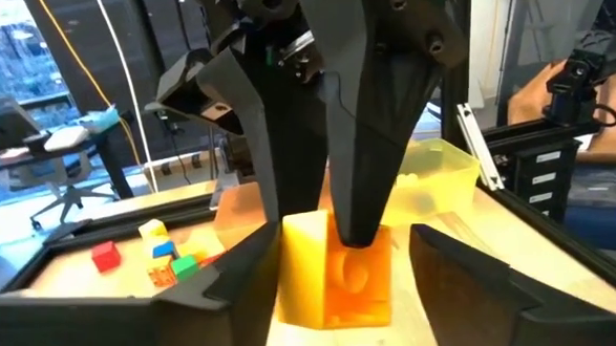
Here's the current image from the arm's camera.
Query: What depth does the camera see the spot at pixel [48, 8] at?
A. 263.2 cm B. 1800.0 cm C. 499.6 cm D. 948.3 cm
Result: A
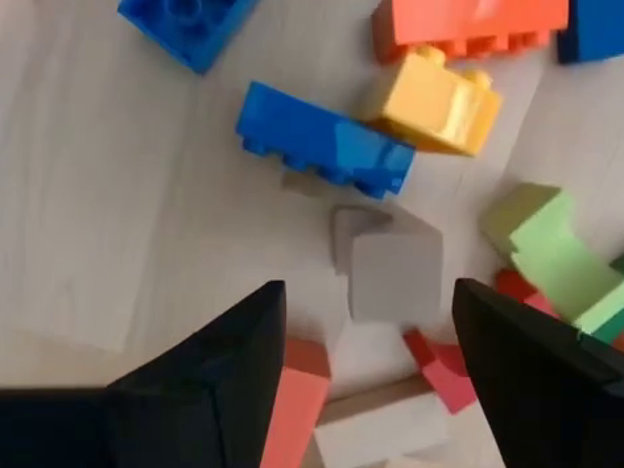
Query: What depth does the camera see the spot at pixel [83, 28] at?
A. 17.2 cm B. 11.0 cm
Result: A
